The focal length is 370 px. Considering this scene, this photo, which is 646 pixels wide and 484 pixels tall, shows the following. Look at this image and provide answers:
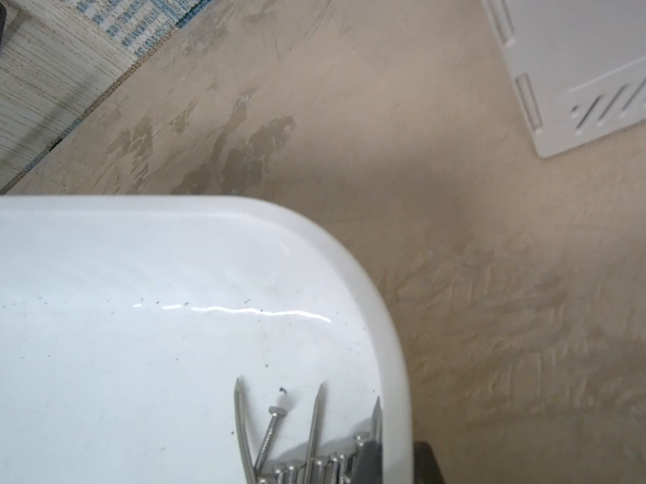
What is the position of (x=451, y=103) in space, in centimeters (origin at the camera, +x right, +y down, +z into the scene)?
(5.6, -5.6, 15.5)

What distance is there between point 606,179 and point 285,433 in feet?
0.458

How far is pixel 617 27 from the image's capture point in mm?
78

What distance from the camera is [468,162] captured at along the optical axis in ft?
0.462

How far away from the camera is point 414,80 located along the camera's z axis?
17.4cm

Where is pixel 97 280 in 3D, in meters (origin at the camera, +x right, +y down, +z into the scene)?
(-0.092, 0.016, 0.178)

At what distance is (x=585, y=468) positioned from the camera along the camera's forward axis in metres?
0.087

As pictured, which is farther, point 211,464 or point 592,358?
point 211,464

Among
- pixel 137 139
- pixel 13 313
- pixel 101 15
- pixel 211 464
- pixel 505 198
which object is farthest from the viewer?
pixel 101 15

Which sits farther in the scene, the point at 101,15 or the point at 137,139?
the point at 101,15

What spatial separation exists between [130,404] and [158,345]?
0.080ft

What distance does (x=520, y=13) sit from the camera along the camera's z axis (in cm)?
7.7

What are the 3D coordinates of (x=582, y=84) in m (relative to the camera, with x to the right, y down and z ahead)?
(0.072, -0.041, 0.092)

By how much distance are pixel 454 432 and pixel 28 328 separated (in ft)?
0.640

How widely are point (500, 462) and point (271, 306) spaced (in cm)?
9.7

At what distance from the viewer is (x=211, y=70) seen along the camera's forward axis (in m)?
0.319

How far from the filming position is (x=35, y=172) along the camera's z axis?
55.8 centimetres

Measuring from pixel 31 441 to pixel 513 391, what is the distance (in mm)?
200

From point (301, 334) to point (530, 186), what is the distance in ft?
0.329

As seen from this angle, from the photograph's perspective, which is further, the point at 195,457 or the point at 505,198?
the point at 195,457

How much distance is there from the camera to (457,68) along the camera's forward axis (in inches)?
6.24

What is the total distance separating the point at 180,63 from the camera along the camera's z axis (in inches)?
14.31

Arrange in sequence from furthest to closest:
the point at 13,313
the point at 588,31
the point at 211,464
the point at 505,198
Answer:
the point at 13,313, the point at 211,464, the point at 505,198, the point at 588,31
